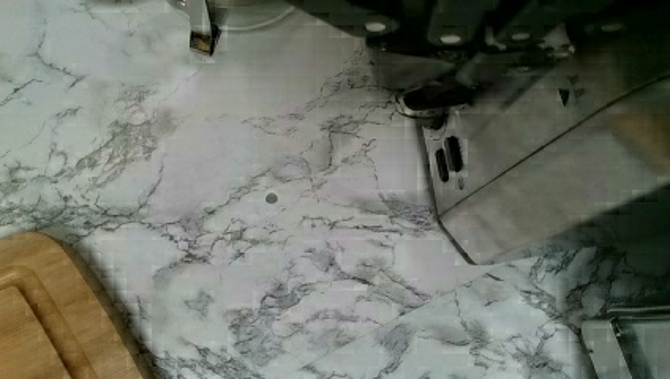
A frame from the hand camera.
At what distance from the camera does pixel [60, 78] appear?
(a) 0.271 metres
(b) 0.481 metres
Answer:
a
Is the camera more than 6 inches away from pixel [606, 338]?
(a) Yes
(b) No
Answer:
a
